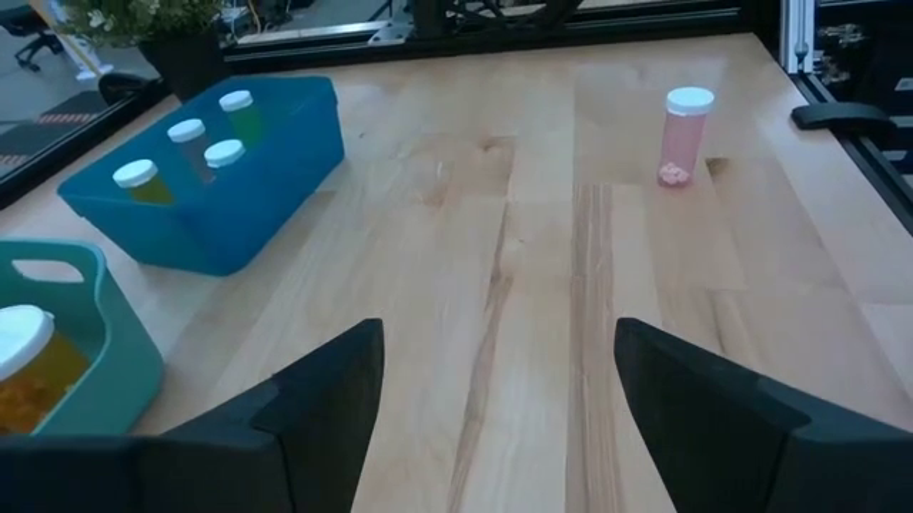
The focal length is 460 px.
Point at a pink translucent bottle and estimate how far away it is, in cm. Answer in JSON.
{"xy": [689, 100], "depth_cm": 28.0}
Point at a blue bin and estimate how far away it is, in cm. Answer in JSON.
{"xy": [204, 234], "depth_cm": 28.8}
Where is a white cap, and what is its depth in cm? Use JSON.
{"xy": [26, 322], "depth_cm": 20.5}
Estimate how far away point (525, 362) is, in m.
0.23
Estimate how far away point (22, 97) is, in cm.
347.7
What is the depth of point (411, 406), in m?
0.22
